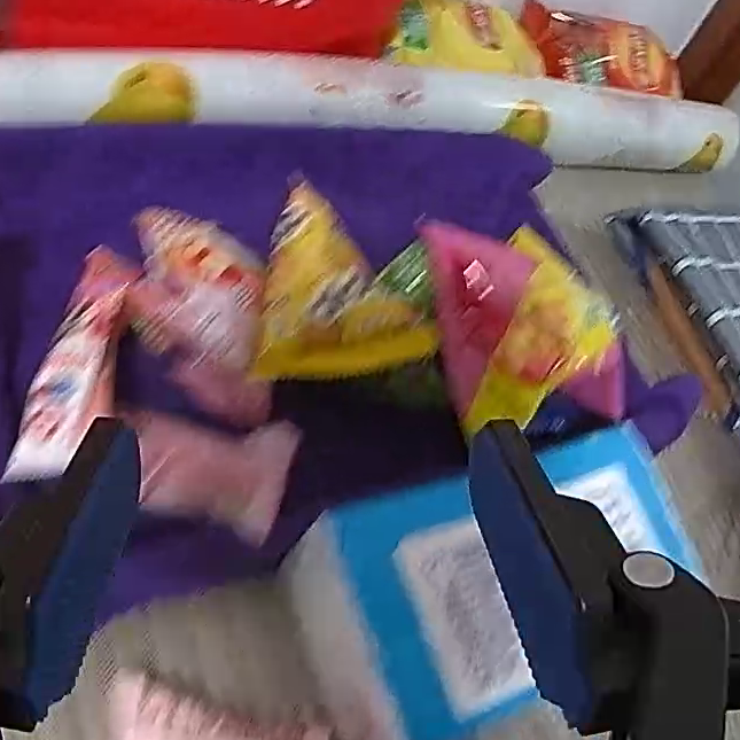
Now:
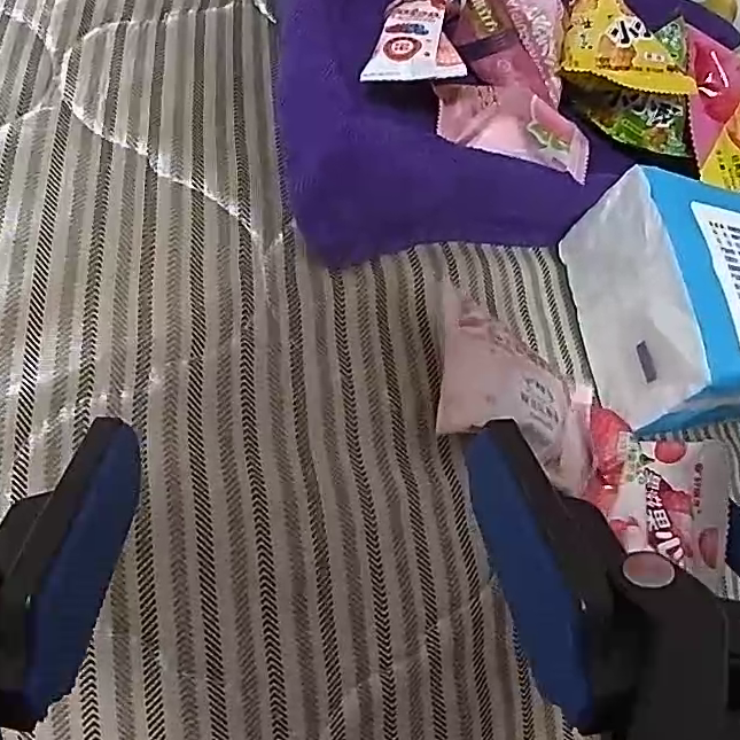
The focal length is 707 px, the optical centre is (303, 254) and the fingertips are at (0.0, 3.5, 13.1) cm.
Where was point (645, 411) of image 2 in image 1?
out of view
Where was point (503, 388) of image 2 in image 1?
out of view
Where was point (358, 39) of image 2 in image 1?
[8, 415]
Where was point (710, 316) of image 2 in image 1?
[412, 684]
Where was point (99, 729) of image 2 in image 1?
out of view
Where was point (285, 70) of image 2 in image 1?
out of view
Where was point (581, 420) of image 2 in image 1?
out of view
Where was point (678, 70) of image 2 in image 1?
[411, 324]
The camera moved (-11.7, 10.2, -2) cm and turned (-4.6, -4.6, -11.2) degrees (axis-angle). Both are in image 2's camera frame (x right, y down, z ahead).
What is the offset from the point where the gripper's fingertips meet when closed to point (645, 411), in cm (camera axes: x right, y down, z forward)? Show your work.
In image 1: out of view, so can't triangulate
Estimated depth ≈ 22.7 cm
Right of the camera ≈ 12.2 cm
Down from the camera ≈ 5.6 cm
From the fingertips = (right, down, depth) - fingertips = (12.2, 5.6, 22.7) - (0.0, 3.5, 13.1) = (12.2, 2.1, 9.6) cm
If I closed now, would that point be between the fingertips? no
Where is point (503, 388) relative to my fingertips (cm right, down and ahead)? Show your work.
In image 1: out of view, so can't triangulate
Estimated depth ≈ 21.3 cm
Right of the camera ≈ 6.3 cm
Down from the camera ≈ 4.2 cm
From the fingertips = (right, down, depth) - fingertips = (6.3, 4.2, 21.3) - (0.0, 3.5, 13.1) = (6.3, 0.7, 8.2) cm
If I closed now, would that point be between the fingertips? no
